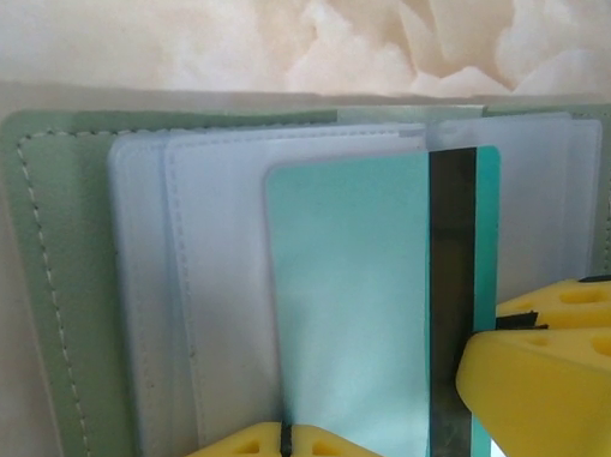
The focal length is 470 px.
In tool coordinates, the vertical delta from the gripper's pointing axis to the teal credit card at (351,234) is 39 millimeters up.
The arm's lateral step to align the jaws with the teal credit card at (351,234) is 12 millimeters to the right.
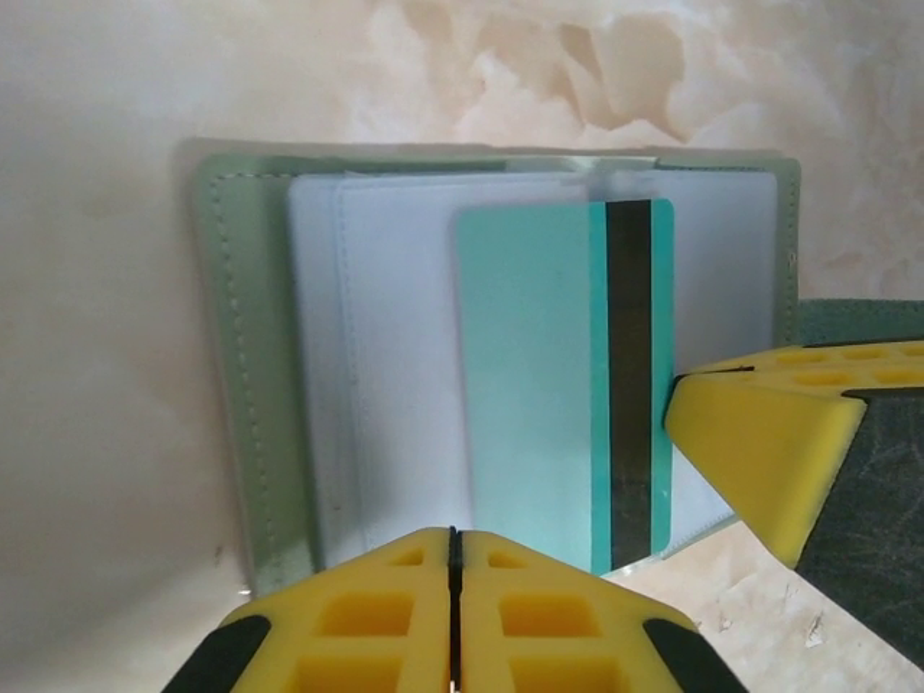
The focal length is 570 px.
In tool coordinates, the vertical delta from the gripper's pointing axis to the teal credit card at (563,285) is 32 millimeters up.
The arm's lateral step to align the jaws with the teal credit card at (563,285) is 22 millimeters to the right.
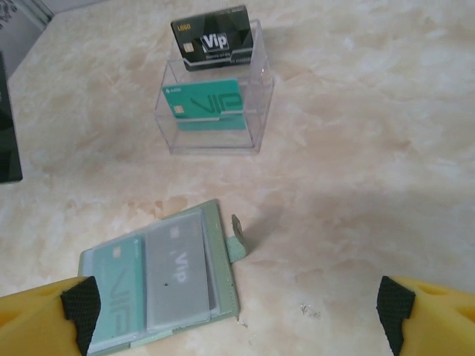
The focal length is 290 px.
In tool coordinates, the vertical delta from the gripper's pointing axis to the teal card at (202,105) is 12 millimeters up.
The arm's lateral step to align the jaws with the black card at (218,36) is 19 millimeters to the left.
